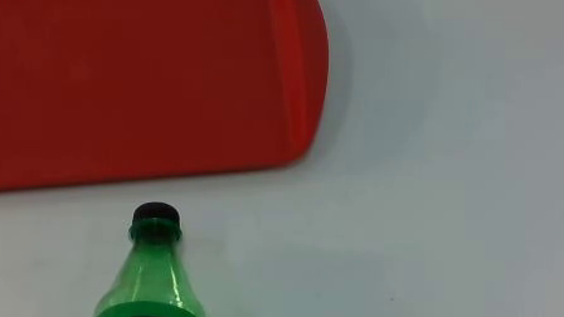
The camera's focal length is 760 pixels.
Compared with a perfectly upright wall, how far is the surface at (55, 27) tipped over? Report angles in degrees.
~90°.
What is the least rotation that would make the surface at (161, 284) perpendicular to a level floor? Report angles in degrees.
~56°.
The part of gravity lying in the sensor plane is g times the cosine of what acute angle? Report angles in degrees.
~46°.
